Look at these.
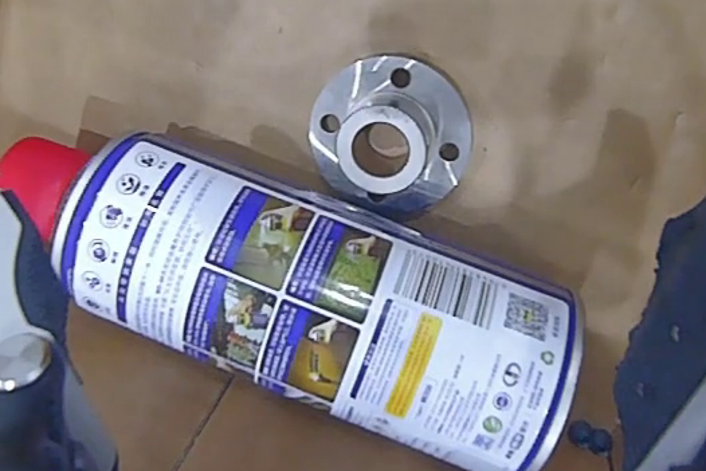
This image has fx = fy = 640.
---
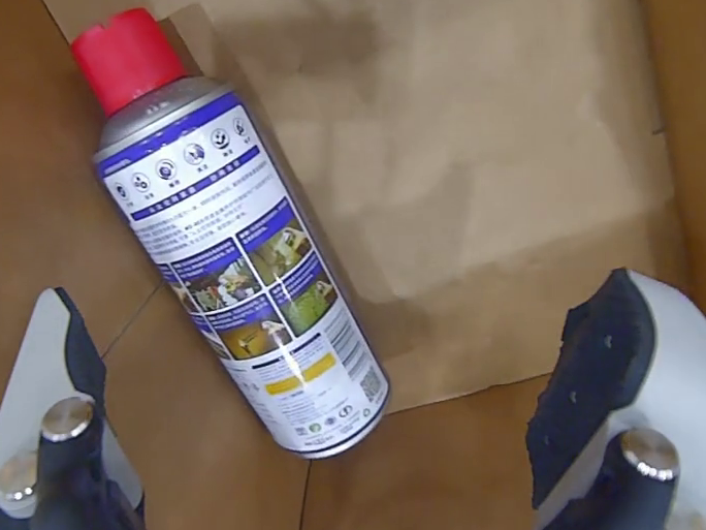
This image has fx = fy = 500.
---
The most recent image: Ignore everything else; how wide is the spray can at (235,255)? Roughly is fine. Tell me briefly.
Probably around 6 cm.

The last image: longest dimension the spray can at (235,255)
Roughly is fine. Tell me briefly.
I'd guess 19 cm.

